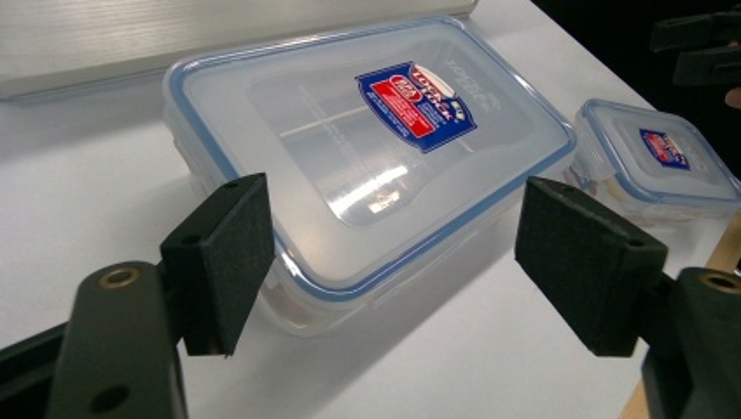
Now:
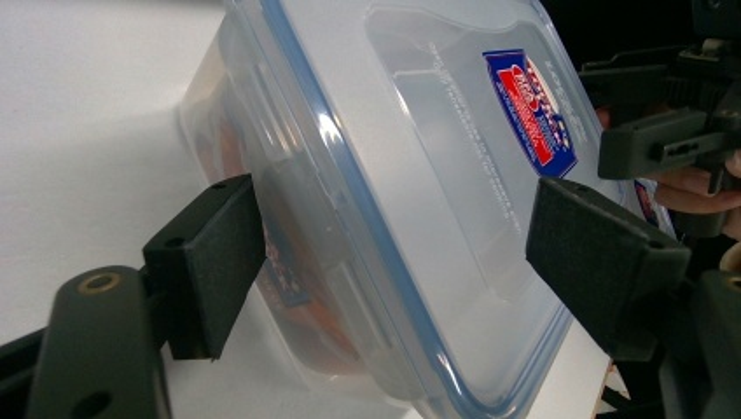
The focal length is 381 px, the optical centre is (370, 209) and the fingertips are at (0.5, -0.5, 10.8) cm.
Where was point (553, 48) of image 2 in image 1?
[466, 48]
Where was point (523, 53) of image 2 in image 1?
[411, 63]
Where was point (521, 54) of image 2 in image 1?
[408, 65]
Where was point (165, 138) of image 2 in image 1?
[183, 190]
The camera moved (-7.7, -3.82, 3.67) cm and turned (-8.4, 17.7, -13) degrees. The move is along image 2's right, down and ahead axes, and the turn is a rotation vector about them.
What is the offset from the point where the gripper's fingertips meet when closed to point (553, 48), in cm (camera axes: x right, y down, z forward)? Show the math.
Same point in image 1: (466, 48)
Lens distortion: small
Without the rotation = (466, 48) rotated by (8.4, -17.7, 13) degrees = (390, 0)
Disparity in x = 390 - 553 = -163 px
Pixels from centre = 390 - 370 = 20 px
Depth = (focal length * move right - pixels from centre * move ahead) / disparity = (381 * (-7.7) - 20 * 3.67) / (-163) = (-2933.7 - 73.4) / (-163) = -3007.1 / (-163) = 18.4 cm
Right of the camera = (x - centre x) * depth / focal length = (553 - 370) * 18.4 / 381 = 8.8 cm
Down from the camera = (y - centre y) * depth / focal length = (48 - 209) * 18.4 / 381 = -7.8 cm
Offset = (right, down, depth) - fingertips = (8.8, -7.8, 18.4) - (0.5, -0.5, 10.8) = (8.3, -7.3, 7.6) cm
Between the fingers? no
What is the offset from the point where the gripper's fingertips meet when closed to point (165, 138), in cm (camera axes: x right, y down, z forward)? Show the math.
Same point in image 1: (183, 190)
Lens distortion: small
Without the rotation = (183, 190) rotated by (8.4, -17.7, 13) degrees = (16, 52)
Disparity in x = 16 - 165 = -149 px
Pixels from centre = 16 - 370 = -354 px
Depth = (focal length * move right - pixels from centre * move ahead) / disparity = (381 * (-7.7) - (-354) * 3.67) / (-149) = (-2933.7 - (-1299.18)) / (-149) = -1634.52 / (-149) = 11.0 cm
Right of the camera = (x - centre x) * depth / focal length = (165 - 370) * 11.0 / 381 = -5.9 cm
Down from the camera = (y - centre y) * depth / focal length = (138 - 209) * 11.0 / 381 = -2.0 cm
Offset = (right, down, depth) - fingertips = (-5.9, -2.0, 11.0) - (0.5, -0.5, 10.8) = (-6.4, -1.5, 0.2) cm
Between the fingers? no
